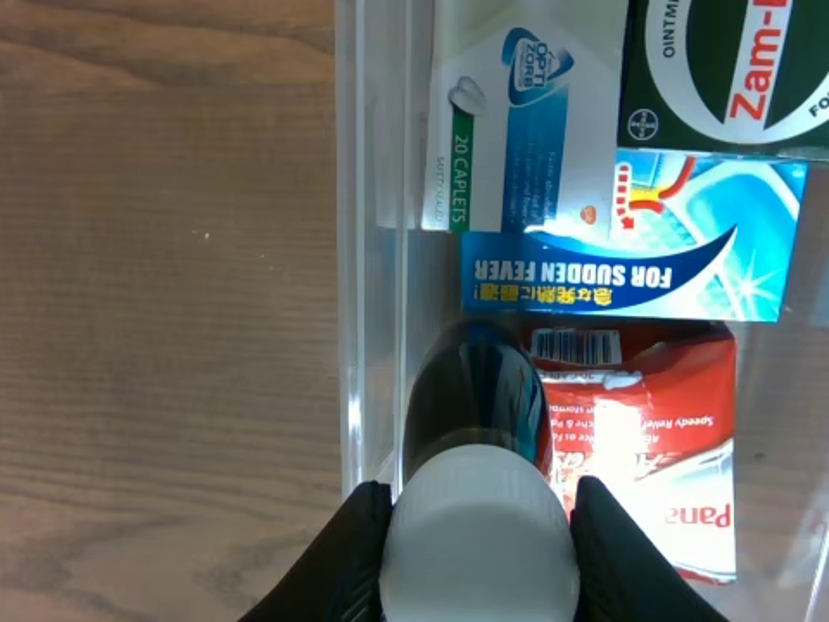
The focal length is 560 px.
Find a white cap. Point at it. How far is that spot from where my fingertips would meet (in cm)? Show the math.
Where the fingertips would meet: pixel (460, 511), depth ≈ 9.5 cm
White cap: pixel (479, 546), depth ≈ 8.0 cm
Forward = object depth − fingertip depth = 8.0 − 9.5 = -1.5 cm
Right of the fingertips ≈ 0.3 cm
Down from the fingertips ≈ 0.0 cm
Straight-line distance = √(forward² + right² + down²) = √((-1.5)² + 0.3² + 0.0²) = 1.5 cm
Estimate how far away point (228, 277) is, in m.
0.221
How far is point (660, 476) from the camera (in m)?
0.181
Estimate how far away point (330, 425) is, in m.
0.234
